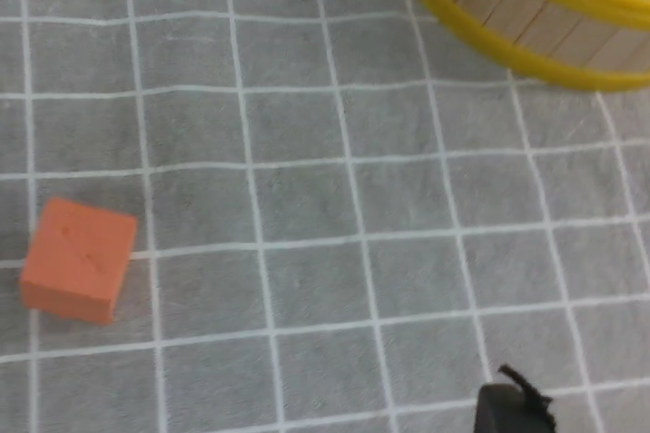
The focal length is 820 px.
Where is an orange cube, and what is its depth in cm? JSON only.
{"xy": [83, 237], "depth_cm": 31.8}
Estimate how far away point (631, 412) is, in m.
0.39
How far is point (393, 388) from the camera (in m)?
0.36
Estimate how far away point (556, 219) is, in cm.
41.5
